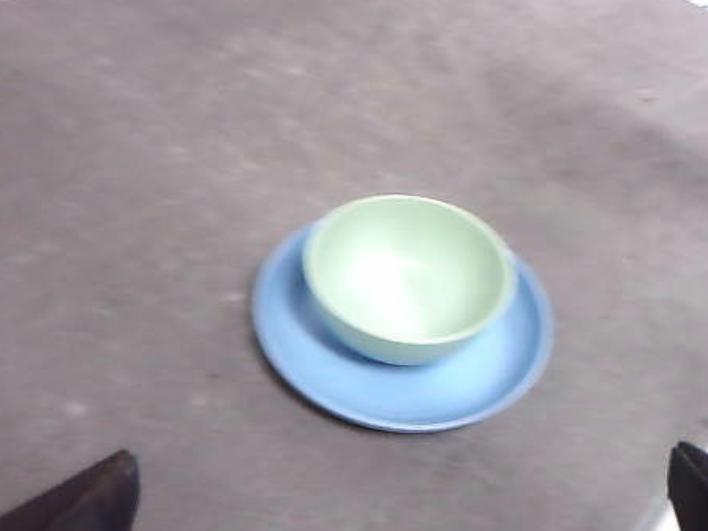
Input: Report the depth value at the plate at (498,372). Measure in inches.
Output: Somewhere near 18.5 in.
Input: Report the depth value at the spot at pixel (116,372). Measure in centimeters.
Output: It's about 46.1 cm away.
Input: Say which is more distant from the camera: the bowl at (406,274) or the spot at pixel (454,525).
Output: The bowl at (406,274) is further away.
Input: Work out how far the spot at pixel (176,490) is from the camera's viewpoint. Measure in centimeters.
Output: About 40.7 cm.
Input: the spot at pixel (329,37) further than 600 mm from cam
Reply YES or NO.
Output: YES
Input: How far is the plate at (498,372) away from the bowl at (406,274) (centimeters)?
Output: 10.2 cm or so.
